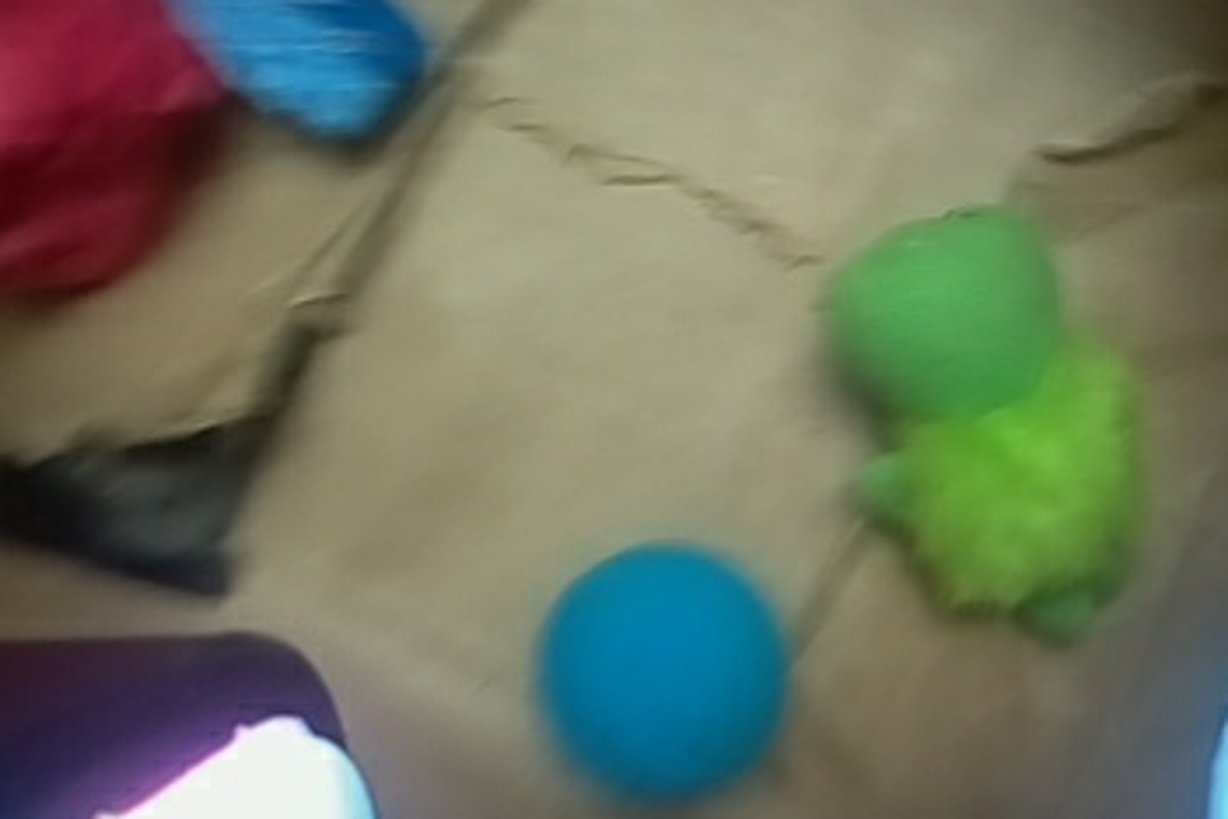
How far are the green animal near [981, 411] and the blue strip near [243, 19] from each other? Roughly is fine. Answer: 13 centimetres
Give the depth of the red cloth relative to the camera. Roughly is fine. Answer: 16 centimetres
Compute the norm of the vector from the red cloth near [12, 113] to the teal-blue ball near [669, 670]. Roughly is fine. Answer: 13 centimetres
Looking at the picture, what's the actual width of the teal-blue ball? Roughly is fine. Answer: 4 centimetres
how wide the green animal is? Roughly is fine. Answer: 4 centimetres
